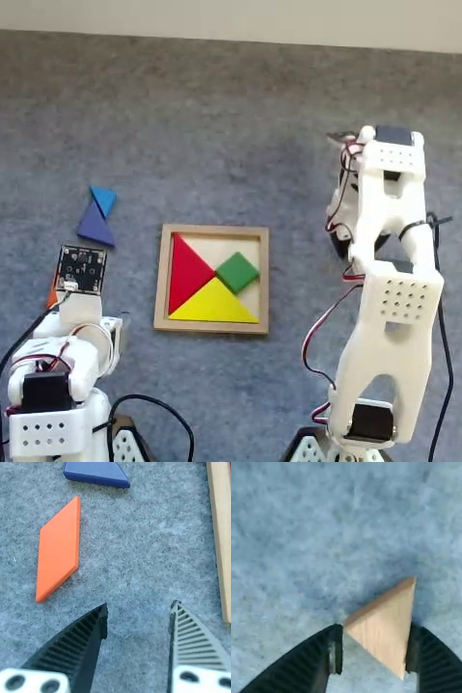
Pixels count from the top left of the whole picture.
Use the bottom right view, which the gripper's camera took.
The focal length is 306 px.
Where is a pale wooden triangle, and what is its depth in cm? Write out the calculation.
Pixel: (383, 620)
Endpoints: (344, 621), (409, 628)
Size in pixels = √((409 − 344)² + (628 − 621)²) = 65 px
True size ≈ 2.4 cm
Distance = focal length × true size ÷ size in pixels = 306 × 2.4 ÷ 65 = 11.3 cm
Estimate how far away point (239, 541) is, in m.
0.103
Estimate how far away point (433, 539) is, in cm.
9.3
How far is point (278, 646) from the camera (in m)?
0.137
